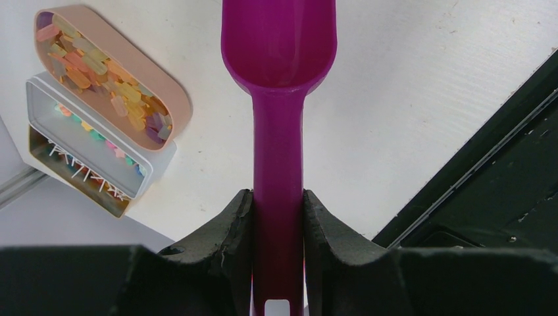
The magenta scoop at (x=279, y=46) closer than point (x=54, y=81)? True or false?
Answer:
True
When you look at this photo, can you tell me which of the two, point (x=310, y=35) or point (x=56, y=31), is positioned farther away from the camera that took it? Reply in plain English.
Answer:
Out of point (x=310, y=35) and point (x=56, y=31), the one further from the camera is point (x=56, y=31).
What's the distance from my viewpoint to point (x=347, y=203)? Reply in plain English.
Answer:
The range from the camera to point (x=347, y=203) is 37.2 cm.
